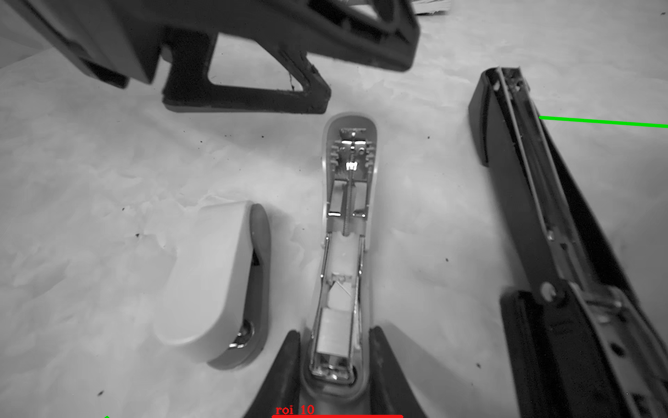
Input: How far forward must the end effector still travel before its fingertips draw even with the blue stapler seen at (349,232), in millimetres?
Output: 30 mm
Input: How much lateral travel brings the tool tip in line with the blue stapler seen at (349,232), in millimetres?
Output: 9 mm to the right
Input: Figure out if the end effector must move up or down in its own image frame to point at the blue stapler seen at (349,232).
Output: up
